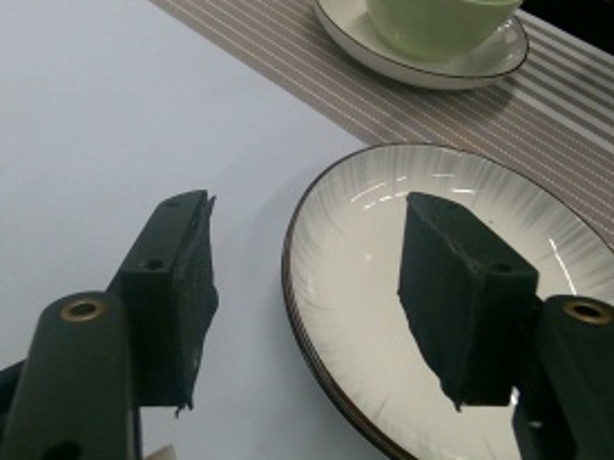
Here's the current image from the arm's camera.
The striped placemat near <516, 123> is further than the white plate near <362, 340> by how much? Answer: about 161 mm
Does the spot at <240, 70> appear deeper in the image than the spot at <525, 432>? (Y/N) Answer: Y
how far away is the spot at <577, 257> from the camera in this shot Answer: about 269 mm
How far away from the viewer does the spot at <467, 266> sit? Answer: about 81 mm
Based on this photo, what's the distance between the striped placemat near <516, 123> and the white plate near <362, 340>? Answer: about 248 mm
